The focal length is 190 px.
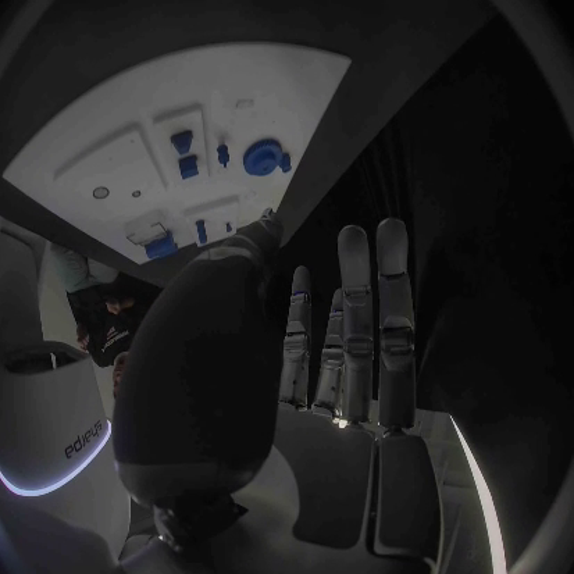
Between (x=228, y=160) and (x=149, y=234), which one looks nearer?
(x=228, y=160)

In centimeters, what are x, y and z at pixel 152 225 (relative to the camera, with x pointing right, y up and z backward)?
(-22.6, 8.6, -26.4)

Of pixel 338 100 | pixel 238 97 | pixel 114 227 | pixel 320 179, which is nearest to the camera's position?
pixel 238 97

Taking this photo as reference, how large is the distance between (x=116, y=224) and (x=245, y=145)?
24.1 centimetres

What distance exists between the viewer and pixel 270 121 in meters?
0.208

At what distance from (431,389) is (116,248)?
136.4 centimetres

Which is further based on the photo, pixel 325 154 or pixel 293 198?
pixel 293 198

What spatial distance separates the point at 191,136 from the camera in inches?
6.57

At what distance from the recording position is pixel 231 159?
0.246 meters

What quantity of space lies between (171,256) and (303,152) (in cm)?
41.7

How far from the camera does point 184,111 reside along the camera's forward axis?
145 mm

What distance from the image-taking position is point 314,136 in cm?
26.1

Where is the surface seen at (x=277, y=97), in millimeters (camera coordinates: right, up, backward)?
(-9, 174, -178)

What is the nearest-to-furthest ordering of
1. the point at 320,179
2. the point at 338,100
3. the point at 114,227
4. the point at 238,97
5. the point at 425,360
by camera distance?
the point at 238,97
the point at 338,100
the point at 114,227
the point at 320,179
the point at 425,360

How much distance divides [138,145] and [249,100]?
126 mm

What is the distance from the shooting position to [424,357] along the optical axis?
2.641 feet

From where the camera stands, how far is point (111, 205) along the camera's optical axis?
18.5cm

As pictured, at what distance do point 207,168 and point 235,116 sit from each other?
77 mm

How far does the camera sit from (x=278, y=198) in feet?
1.358

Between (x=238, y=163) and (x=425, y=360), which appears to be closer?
(x=238, y=163)

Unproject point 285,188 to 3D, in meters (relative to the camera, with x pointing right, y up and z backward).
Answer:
(-0.002, 0.168, -0.383)

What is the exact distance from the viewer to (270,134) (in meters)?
0.228

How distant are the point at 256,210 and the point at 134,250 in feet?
0.968
